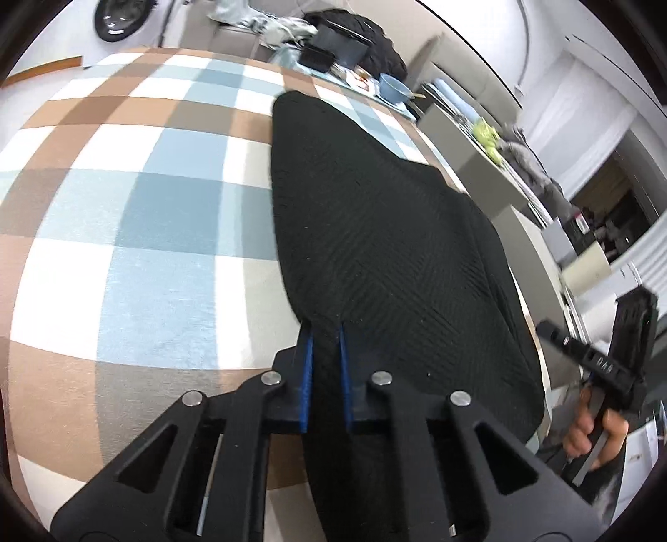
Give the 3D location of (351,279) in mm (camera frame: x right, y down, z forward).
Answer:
(17, 11, 163)

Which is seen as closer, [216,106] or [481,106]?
[216,106]

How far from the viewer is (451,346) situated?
0.176 metres

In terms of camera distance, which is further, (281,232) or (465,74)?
(465,74)

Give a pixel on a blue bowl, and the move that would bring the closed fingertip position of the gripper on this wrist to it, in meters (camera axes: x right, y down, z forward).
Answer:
(394, 89), offset (0.300, -0.780, 0.767)

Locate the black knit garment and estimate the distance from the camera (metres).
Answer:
(375, 234), 0.197 metres

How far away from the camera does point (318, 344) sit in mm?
128

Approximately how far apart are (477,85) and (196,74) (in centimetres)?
350.5

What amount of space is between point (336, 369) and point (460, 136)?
883 mm

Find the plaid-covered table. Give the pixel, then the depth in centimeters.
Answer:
(125, 209), 12.6 centimeters

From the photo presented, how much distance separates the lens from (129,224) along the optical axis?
12.3 cm

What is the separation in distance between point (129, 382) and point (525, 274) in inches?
21.70

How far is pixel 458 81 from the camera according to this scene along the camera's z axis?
7.098 ft

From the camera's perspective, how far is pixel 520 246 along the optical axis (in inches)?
15.20

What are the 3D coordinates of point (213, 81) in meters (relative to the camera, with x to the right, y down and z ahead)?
(-0.150, -0.242, 0.257)

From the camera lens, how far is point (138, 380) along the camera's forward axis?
87mm

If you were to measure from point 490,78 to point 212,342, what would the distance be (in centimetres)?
386.5

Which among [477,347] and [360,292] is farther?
[477,347]

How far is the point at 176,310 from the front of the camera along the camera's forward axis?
0.116 meters

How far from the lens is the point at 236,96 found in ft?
0.831
